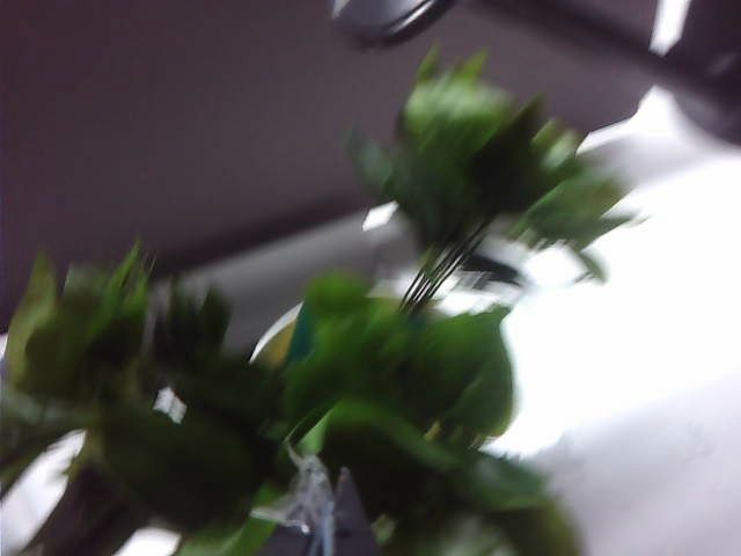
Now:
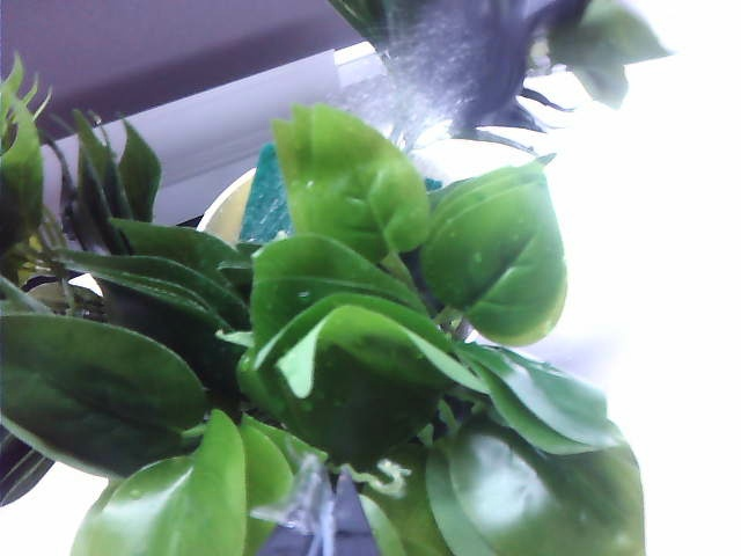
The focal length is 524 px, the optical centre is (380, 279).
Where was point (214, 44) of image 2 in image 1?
[272, 218]
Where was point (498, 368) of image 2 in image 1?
[459, 453]
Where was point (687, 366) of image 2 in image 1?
[699, 488]
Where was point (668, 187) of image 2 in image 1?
[668, 320]
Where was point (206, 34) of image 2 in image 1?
[266, 211]
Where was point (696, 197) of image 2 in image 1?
[695, 328]
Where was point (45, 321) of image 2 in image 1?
[151, 423]
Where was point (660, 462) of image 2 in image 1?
out of view
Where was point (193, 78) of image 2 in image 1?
[255, 244]
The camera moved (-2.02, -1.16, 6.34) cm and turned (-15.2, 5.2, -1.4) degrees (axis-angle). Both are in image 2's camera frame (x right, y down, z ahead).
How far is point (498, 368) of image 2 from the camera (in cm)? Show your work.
In image 1: (459, 453)
Lens distortion: small
Without the rotation = (459, 453) rotated by (15.2, -5.2, 1.4) degrees = (406, 308)
Disparity in x = 406 - 498 = -92 px
Pixels from centre = 406 - 380 = 26 px
Depth = (focal length · move right - pixels from centre · move ahead) / disparity = (524 · (-2.02) - 26 · 6.34) / (-92) = (-1058.48 - 164.84) / (-92) = -1223.32 / (-92) = 13.3 cm
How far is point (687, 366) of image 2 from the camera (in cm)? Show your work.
In image 1: (699, 488)
Lens distortion: small
Without the rotation = (699, 488) rotated by (15.2, -5.2, 1.4) degrees = (616, 339)
Disparity in x = 616 - 687 = -71 px
Pixels from centre = 616 - 380 = 236 px
Depth = (focal length · move right - pixels from centre · move ahead) / disparity = (524 · (-2.02) - 236 · 6.34) / (-71) = (-1058.48 - 1496.24) / (-71) = -2554.72 / (-71) = 36.0 cm
